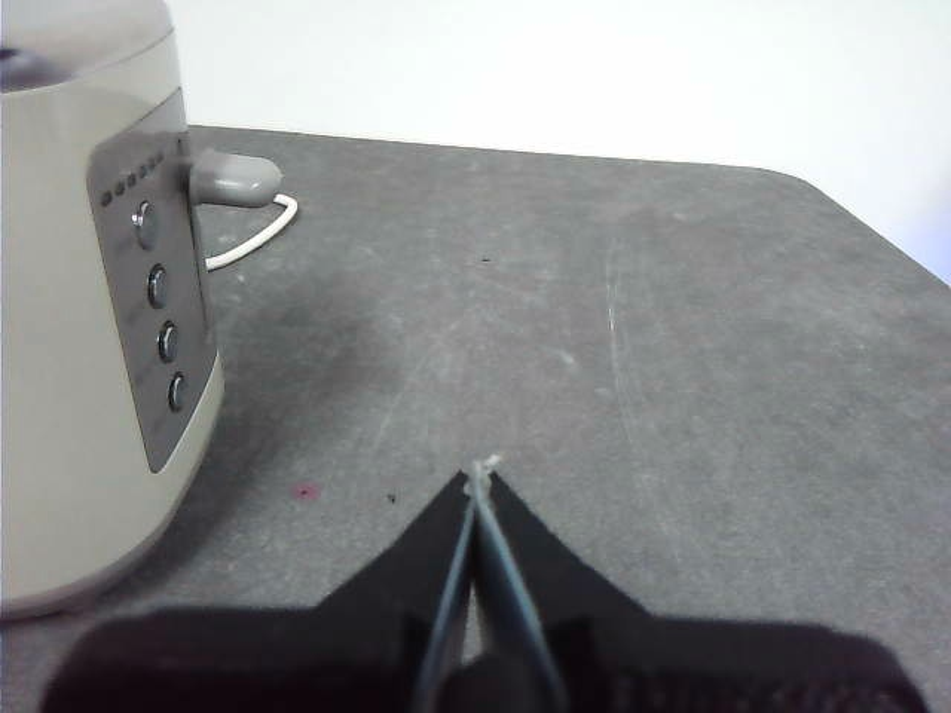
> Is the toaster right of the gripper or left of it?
Left
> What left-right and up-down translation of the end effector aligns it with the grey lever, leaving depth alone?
9.3 cm left, 4.4 cm up
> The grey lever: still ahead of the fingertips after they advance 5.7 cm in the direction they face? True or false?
True
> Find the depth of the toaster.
About 20.1 cm
